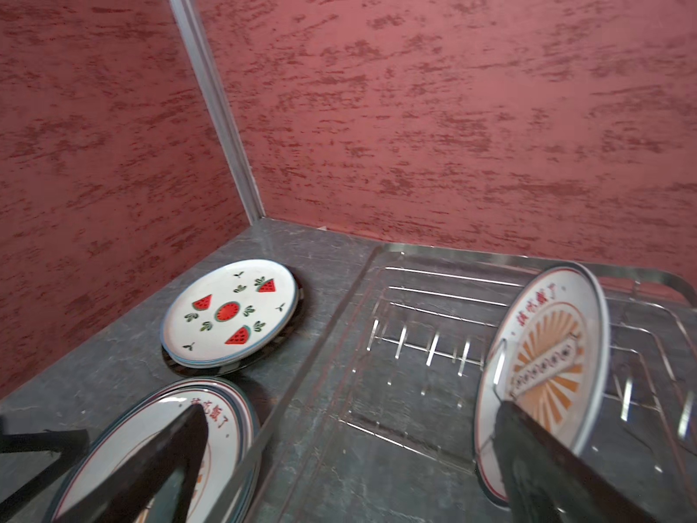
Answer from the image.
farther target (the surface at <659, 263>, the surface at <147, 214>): the surface at <147, 214>
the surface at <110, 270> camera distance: 57.5cm
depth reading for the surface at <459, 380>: 35.0cm
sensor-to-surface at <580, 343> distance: 19.8cm
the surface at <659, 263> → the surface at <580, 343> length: 33.1cm
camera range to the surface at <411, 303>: 45.8cm
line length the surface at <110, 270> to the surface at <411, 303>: 58.2cm
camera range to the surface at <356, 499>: 27.8cm
